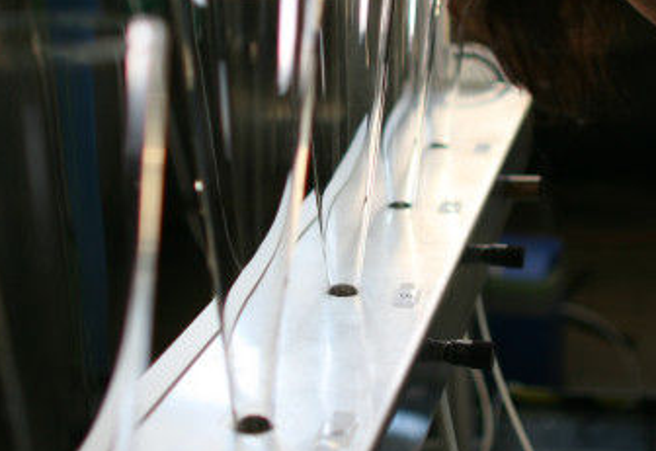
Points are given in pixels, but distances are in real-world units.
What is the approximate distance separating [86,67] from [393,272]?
44cm

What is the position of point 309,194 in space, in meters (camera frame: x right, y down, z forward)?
(-0.01, -0.02, 0.82)

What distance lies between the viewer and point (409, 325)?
2.64 feet

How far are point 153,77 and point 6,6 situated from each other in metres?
2.37

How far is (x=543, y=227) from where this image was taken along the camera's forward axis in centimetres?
291

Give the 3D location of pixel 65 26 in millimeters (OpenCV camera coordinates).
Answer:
(-119, -90, 484)

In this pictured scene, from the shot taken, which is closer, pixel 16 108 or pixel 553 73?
pixel 16 108

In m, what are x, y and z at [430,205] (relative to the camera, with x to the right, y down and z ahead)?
(0.11, -0.02, 1.09)

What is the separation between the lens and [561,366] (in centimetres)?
257

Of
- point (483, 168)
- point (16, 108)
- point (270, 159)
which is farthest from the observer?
point (483, 168)

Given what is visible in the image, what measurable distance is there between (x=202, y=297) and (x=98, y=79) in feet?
1.65

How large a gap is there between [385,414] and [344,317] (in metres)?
0.15

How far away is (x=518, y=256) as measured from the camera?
1148 millimetres

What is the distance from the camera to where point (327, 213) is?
86 cm

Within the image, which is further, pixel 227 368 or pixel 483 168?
pixel 483 168

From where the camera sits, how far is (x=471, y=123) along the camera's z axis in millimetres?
1447

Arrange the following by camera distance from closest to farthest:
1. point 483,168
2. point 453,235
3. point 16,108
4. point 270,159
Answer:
point 16,108
point 270,159
point 453,235
point 483,168

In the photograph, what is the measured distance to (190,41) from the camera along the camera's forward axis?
0.60 m

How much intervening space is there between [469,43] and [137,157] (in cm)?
120

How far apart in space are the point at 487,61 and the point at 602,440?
1.13m

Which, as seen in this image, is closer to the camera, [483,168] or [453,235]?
[453,235]

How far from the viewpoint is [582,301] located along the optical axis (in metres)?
2.98

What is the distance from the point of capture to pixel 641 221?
3.24m
